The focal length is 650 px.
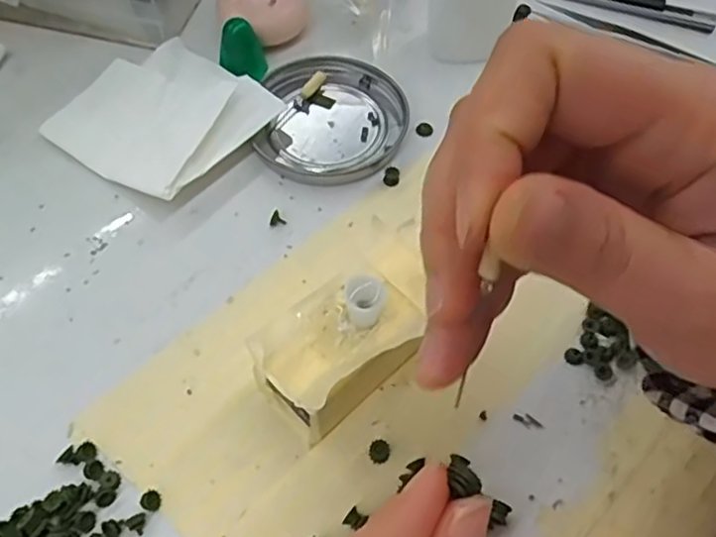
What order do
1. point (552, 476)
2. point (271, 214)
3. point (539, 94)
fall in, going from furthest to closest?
point (271, 214) > point (552, 476) > point (539, 94)

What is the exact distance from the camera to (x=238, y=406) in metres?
0.249

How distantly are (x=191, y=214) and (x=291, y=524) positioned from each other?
145mm

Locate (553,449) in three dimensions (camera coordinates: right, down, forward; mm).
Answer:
(73, 68, 243)

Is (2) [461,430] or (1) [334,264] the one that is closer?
(2) [461,430]

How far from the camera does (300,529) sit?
226 millimetres

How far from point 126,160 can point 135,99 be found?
4.0 centimetres

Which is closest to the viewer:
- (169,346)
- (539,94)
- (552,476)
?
(539,94)

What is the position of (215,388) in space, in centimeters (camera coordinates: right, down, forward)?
(-5.5, 4.7, 25.3)

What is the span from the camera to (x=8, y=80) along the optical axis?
1.117ft

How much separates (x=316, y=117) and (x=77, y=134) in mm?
117

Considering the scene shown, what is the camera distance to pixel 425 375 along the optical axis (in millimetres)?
154

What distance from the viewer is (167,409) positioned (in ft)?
0.817

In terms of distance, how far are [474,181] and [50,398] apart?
19.9 cm

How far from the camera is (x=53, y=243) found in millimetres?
288

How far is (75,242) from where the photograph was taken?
289mm

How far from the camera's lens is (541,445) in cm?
24.4

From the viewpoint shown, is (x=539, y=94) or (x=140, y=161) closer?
(x=539, y=94)

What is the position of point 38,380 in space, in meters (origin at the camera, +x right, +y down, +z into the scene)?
(-0.125, 0.044, 0.255)

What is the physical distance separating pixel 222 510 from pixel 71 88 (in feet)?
0.749

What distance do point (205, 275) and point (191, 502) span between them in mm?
94

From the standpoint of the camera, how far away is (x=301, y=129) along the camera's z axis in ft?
1.081
